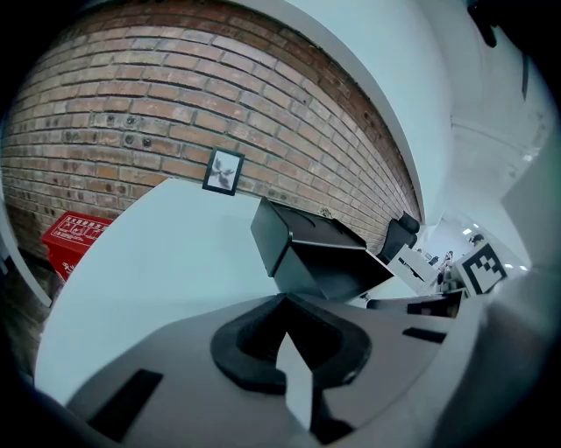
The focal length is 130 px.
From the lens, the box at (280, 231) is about 18.1 cm away.
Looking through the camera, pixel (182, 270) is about 13.7 cm away.
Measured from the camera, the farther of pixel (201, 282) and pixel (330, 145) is pixel (330, 145).
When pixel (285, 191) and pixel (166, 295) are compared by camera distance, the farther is pixel (285, 191).
